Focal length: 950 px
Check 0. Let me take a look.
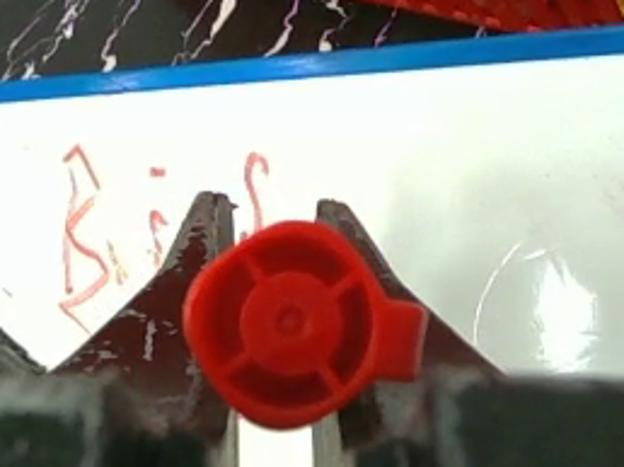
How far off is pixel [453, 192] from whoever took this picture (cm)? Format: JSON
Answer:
{"answer_cm": 19.8}
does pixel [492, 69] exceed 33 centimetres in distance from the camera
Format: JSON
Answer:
{"answer": false}
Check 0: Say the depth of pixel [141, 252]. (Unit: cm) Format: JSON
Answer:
{"answer_cm": 23.9}
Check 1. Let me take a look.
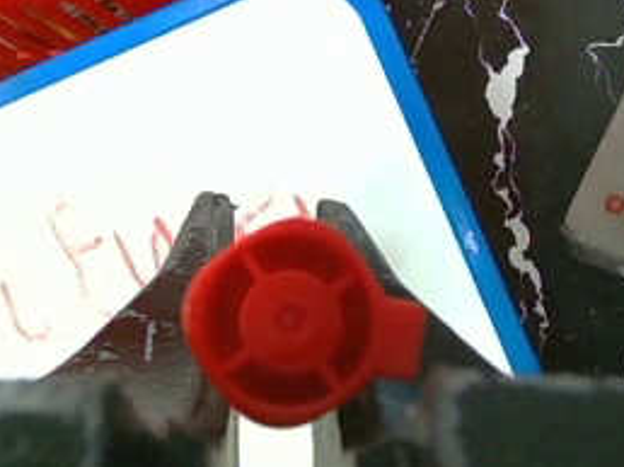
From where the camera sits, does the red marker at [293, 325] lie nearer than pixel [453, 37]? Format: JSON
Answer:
{"answer": true}
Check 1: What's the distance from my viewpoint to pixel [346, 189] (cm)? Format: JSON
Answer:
{"answer_cm": 21.2}
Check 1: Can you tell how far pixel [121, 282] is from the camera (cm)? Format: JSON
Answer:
{"answer_cm": 23.0}
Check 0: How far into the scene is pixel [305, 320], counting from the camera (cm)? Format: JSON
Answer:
{"answer_cm": 7.9}
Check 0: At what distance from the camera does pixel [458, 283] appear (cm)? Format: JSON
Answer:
{"answer_cm": 20.3}
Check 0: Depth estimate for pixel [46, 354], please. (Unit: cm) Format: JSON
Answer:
{"answer_cm": 26.2}
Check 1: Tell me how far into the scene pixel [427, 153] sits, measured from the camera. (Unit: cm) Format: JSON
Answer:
{"answer_cm": 20.6}
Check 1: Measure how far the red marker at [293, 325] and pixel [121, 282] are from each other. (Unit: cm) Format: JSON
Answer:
{"answer_cm": 15.7}
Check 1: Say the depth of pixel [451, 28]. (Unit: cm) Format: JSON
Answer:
{"answer_cm": 34.3}
